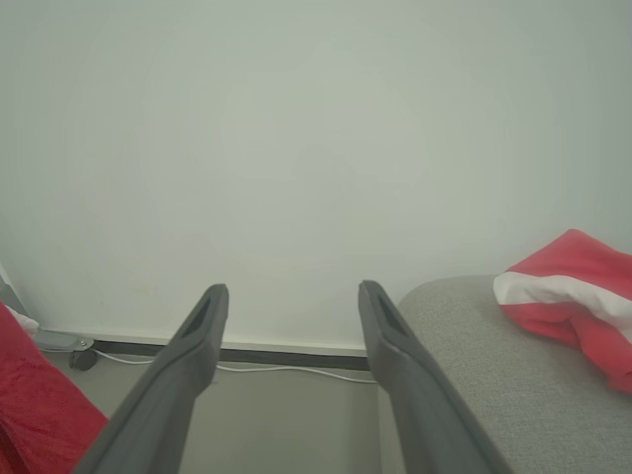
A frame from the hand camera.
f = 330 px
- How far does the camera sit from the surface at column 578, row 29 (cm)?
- Roughly 47.6 centimeters
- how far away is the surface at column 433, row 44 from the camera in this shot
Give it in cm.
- Roughly 50.2 centimeters
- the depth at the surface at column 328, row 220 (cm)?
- Roughly 64.1 centimeters
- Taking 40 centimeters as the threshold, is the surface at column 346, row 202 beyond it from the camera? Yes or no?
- Yes
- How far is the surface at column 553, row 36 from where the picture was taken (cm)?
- Roughly 48.3 centimeters
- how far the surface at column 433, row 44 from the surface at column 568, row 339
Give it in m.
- Roughly 0.428 meters
